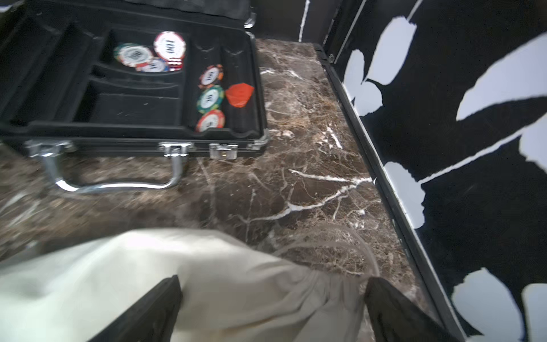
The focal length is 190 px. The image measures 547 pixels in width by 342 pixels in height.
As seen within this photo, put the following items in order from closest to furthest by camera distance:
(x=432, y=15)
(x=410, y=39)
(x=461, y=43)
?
(x=461, y=43), (x=432, y=15), (x=410, y=39)

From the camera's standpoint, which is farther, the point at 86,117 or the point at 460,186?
the point at 460,186

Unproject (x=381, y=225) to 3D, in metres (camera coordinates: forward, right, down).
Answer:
(0.235, 0.135, 0.057)

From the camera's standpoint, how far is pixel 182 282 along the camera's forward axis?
13.2cm

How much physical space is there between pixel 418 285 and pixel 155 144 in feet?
1.024

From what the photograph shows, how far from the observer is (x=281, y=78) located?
32.3cm

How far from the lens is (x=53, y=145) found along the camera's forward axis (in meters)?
0.168

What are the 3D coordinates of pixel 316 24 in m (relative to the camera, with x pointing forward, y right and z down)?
(0.403, 0.096, -0.297)

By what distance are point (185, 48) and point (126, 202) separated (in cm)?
21.6

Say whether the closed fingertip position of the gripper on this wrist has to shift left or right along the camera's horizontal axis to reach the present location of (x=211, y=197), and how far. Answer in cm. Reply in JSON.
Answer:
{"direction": "left", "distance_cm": 6.5}

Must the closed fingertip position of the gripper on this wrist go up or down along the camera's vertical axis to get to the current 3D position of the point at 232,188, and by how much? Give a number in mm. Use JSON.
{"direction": "up", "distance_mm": 37}

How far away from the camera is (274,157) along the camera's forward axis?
9.82 inches

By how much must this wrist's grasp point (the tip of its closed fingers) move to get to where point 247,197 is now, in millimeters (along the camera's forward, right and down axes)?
(123, -27, -28)

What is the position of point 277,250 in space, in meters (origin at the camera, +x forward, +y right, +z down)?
(0.198, 0.007, 0.072)

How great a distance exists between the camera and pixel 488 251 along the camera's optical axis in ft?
0.724

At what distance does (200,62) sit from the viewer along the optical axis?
0.909 feet

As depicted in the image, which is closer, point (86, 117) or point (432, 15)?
point (86, 117)

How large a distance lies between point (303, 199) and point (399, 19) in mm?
312

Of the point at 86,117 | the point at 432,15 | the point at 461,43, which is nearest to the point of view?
the point at 86,117

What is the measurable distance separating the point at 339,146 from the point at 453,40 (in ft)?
0.582

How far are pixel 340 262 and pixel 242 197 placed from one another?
124 millimetres

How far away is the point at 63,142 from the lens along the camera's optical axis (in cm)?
16.9

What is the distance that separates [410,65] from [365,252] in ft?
0.882

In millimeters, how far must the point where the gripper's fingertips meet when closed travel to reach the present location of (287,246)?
110

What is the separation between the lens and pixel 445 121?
0.252 metres

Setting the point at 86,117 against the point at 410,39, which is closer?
the point at 86,117

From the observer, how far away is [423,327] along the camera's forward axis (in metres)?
0.062
